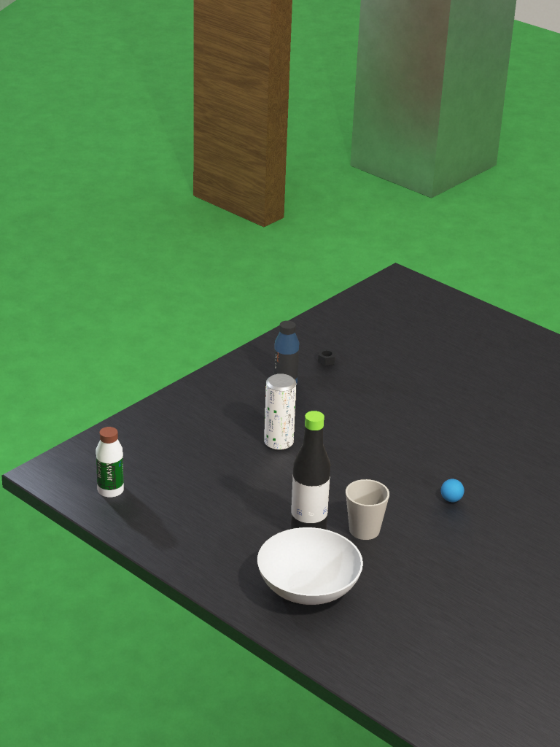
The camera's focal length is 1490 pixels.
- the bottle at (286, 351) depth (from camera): 2.80 meters
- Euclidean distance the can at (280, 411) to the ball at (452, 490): 0.33 meters
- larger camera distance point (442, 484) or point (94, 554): point (94, 554)
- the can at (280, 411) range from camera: 2.63 meters
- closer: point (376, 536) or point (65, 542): point (376, 536)
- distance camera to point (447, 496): 2.54 meters
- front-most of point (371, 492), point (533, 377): point (371, 492)
